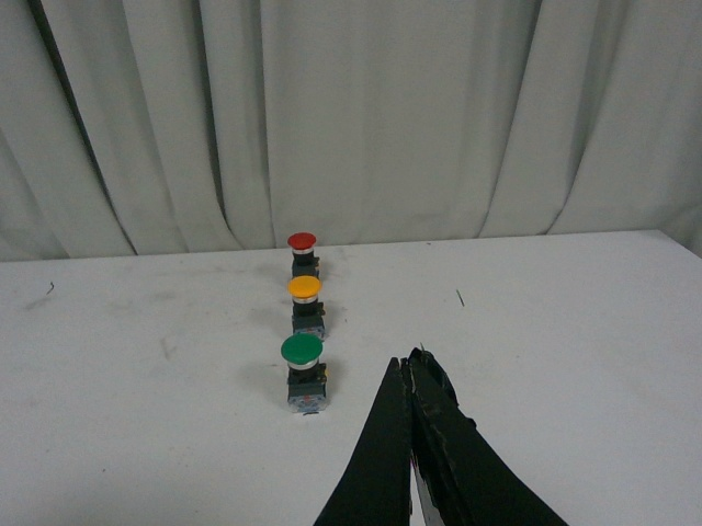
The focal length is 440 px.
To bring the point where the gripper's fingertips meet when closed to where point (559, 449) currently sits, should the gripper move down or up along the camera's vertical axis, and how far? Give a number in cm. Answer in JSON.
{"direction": "down", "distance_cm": 14.2}

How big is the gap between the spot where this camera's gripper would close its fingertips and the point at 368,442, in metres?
0.029

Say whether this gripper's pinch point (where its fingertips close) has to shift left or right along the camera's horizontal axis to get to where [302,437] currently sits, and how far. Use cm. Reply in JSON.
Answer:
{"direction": "left", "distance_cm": 5.5}

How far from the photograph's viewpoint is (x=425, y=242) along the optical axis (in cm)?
71.8

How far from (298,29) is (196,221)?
12.43 inches

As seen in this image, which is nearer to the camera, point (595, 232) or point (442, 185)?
point (442, 185)

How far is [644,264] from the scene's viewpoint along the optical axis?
0.645 metres

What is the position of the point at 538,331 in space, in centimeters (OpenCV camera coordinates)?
(22.6, 7.7, 52.8)

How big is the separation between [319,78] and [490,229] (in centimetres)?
35.7

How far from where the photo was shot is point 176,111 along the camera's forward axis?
56.5 cm

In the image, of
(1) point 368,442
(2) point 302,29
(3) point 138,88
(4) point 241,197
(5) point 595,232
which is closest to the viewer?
(1) point 368,442

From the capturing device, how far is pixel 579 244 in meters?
0.696

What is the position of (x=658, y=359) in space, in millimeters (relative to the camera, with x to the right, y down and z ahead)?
(342, 102, 482)

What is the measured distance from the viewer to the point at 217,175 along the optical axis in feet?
2.096

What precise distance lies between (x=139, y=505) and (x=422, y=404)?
0.380m

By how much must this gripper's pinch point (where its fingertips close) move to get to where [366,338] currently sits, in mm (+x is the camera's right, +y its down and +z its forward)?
(10, 62, 428)

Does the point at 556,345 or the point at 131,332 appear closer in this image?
the point at 556,345

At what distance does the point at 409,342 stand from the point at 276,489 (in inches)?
8.80

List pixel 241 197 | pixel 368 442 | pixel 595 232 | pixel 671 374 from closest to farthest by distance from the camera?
1. pixel 368 442
2. pixel 671 374
3. pixel 241 197
4. pixel 595 232

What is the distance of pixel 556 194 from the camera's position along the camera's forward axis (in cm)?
67.5

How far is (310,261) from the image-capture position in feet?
1.932

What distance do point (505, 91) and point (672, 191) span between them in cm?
34.0

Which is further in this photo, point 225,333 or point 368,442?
point 225,333

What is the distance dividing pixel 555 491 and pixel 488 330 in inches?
8.06

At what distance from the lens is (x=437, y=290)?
0.605 meters

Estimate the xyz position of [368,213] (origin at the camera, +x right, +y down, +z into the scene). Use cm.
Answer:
(2.5, -8.6, 67.9)

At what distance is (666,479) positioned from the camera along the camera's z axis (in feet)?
1.199
